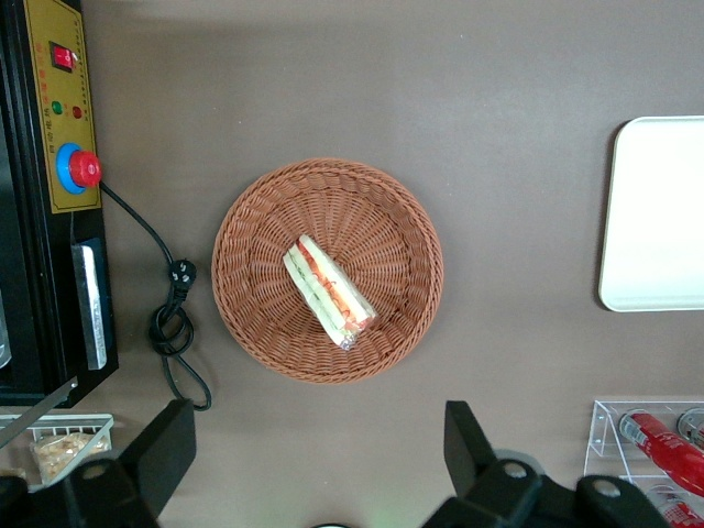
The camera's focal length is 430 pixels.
From where the picture was taken, point (85, 353) is about 52.4 cm away.
The estimated depth of point (438, 344) from the camera is 62.0 cm.
Of point (656, 136) and point (433, 462), the camera is farther from point (433, 462).
The distance separating point (656, 136) and point (438, 344) is roughly 40.1 cm.
The Euclidean distance from point (85, 353) to point (433, 462) measures 51.7 cm.
The depth of point (188, 197) is 56.7 cm.
Point (440, 151) sits 56.0 cm from the camera.
